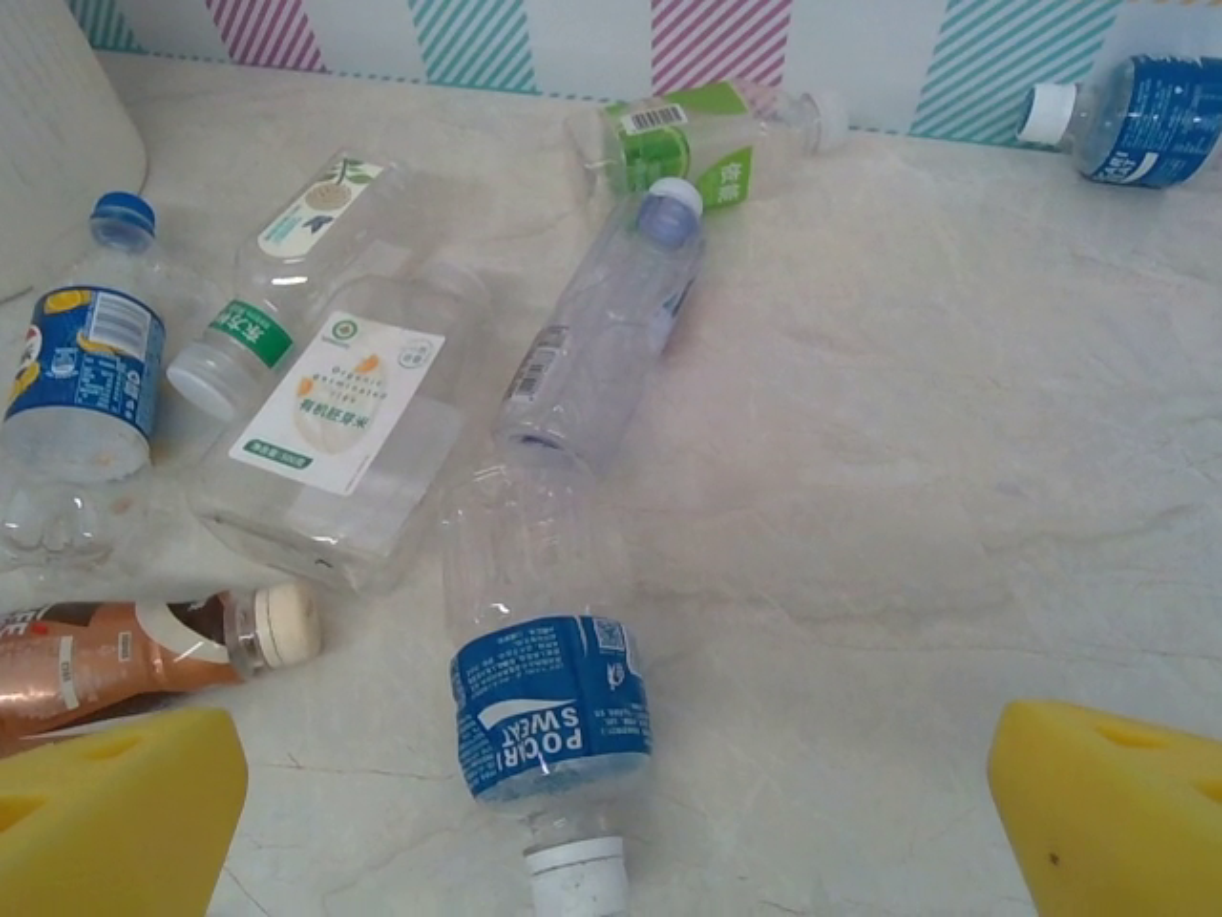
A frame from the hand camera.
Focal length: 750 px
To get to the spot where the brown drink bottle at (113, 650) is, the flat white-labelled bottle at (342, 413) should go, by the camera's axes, 0.07 metres left, 0.09 metres down and 0.05 metres back.
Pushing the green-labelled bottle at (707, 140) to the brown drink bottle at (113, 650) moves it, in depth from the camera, closer
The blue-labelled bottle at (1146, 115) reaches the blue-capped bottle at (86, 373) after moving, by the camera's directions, 0.52 metres left, 0.14 metres down and 0.06 metres back.
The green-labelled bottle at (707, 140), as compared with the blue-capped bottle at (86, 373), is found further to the right in the image.
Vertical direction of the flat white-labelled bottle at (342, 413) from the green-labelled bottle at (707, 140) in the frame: down
